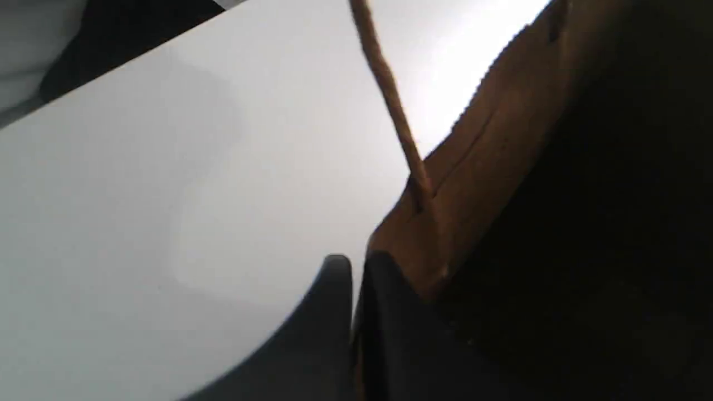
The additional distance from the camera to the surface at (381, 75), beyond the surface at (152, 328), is 5.6 inches.
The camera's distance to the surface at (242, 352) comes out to 13.5 inches.
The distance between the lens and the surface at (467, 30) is 20.8 inches.
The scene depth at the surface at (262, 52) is 17.8 inches.
